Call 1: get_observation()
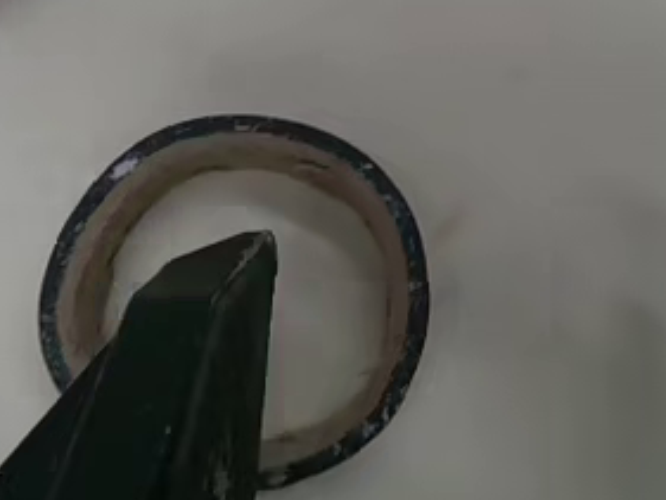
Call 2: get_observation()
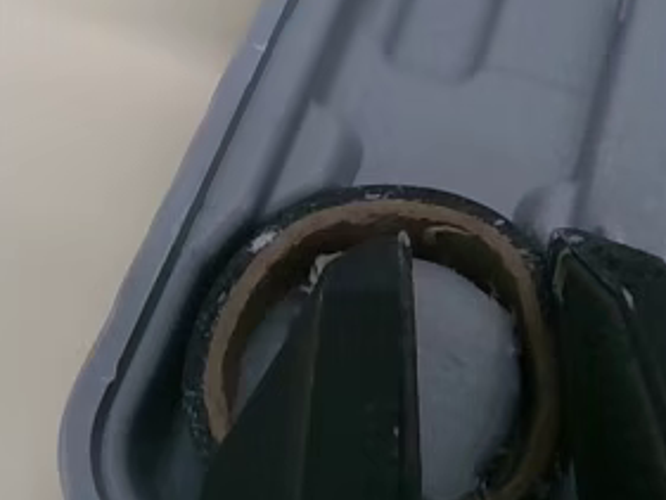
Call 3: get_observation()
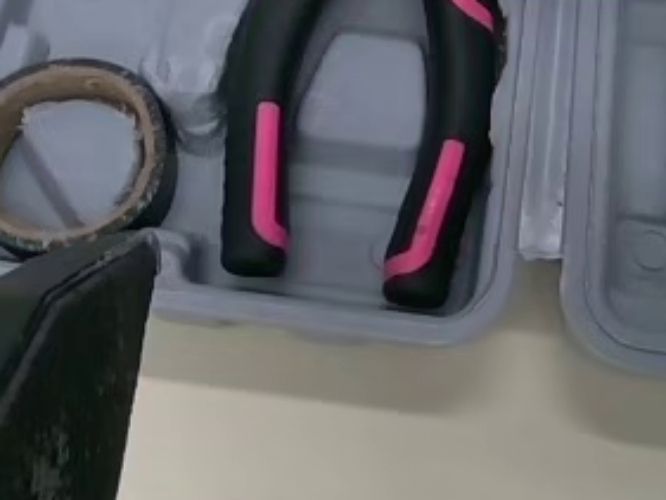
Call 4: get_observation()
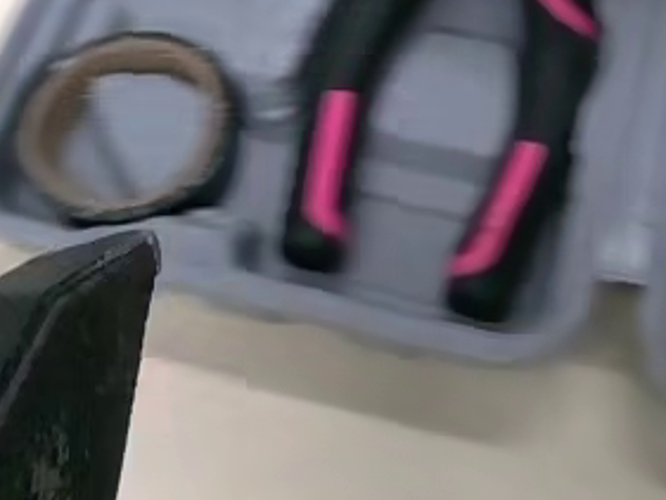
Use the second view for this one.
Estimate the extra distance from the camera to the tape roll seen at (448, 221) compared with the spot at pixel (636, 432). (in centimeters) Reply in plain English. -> The tape roll seen at (448, 221) is 3.0 cm farther back.
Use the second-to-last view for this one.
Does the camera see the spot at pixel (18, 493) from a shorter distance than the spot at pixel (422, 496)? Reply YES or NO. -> YES.
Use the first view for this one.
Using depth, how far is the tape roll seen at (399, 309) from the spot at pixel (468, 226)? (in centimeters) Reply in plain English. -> Straight line: 1.4 cm.
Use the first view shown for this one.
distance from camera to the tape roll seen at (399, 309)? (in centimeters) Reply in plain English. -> It's about 11.0 cm away.
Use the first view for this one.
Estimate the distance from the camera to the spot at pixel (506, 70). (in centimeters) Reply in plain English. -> 11.7 cm.
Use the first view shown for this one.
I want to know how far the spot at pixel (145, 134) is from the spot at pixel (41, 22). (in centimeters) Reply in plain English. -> 2.0 cm
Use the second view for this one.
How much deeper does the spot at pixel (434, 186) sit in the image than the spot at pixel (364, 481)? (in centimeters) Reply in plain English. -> 4.8 cm more distance.
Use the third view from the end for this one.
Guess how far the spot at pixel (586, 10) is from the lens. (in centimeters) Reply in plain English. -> 12.0 cm from the camera.
